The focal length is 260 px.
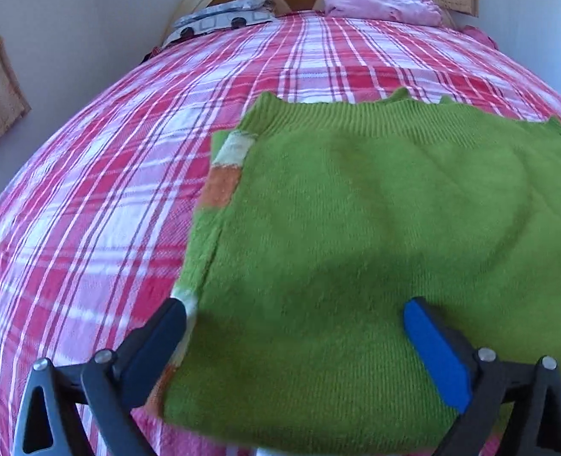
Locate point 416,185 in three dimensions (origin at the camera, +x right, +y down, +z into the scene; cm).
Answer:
(8.3, -2.6, 14.5)

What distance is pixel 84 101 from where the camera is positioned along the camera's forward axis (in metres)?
1.147

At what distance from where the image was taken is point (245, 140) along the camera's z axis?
0.190 metres

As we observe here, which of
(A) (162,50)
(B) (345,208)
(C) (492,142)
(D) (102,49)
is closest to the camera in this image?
(B) (345,208)

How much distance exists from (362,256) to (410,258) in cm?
2.4

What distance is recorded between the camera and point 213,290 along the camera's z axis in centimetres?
11.6

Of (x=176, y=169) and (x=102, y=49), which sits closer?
(x=176, y=169)

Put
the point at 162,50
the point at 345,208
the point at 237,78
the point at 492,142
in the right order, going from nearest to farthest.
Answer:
the point at 345,208 < the point at 492,142 < the point at 237,78 < the point at 162,50

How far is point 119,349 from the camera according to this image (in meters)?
0.066

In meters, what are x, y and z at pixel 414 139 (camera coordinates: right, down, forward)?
(0.105, -0.070, 0.180)

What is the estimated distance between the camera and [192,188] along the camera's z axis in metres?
0.199

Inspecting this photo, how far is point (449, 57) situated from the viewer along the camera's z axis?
38.4cm

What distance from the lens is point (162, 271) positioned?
5.98 inches

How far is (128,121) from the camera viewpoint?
337 millimetres

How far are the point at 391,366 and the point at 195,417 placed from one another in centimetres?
8.5

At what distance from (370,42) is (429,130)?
439 mm

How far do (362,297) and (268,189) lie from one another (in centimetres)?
8.1

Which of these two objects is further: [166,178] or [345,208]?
[166,178]

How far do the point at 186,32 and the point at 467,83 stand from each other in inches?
50.77

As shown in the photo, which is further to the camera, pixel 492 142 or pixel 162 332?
pixel 492 142

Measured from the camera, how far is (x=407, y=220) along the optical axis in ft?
0.423

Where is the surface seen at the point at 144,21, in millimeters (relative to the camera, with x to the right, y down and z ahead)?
(-923, -1354, 1158)

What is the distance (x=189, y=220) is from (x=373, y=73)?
312mm
